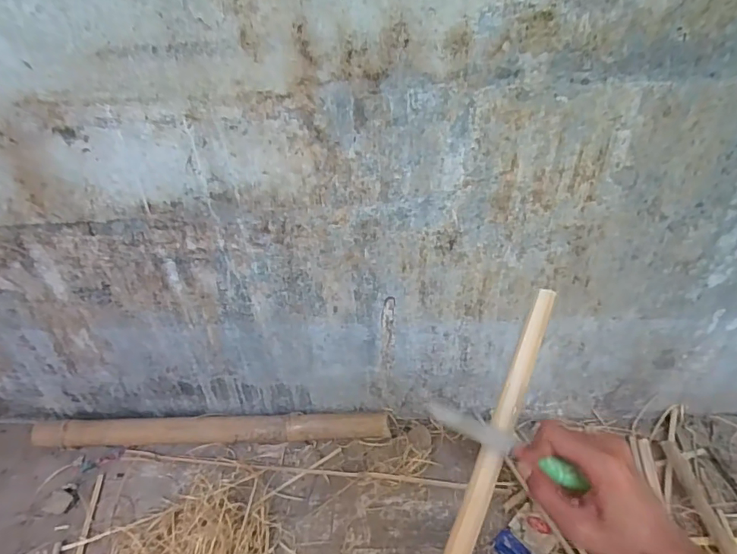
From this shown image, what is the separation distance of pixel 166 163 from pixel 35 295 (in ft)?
1.502

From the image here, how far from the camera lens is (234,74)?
2.282 feet

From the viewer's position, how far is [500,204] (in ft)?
2.665

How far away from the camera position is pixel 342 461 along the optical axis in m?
1.097

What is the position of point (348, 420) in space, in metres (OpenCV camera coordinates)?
(-0.049, 0.358, 1.152)

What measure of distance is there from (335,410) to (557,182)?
2.450 ft

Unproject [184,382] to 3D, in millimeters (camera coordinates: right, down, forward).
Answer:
(-448, 258, 1130)

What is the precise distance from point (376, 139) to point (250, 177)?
0.223 meters

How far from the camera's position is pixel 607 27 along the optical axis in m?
0.648

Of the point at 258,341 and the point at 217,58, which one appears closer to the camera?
the point at 217,58

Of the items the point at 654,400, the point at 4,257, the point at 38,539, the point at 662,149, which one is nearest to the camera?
the point at 662,149

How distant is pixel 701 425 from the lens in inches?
44.75

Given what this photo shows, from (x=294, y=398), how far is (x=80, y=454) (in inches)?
21.98

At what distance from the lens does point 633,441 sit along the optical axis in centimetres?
108.3

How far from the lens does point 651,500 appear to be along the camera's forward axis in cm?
35.6

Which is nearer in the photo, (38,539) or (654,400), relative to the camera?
(38,539)

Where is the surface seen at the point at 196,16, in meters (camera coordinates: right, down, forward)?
(-0.238, -0.359, 0.652)

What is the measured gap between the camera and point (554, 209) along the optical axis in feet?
2.675

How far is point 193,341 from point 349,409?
16.16 inches

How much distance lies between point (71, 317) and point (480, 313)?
87.0cm

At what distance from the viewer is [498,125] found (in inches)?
28.78

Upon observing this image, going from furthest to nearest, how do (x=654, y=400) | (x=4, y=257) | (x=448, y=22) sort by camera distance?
(x=654, y=400)
(x=4, y=257)
(x=448, y=22)

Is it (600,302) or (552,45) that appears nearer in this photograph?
(552,45)
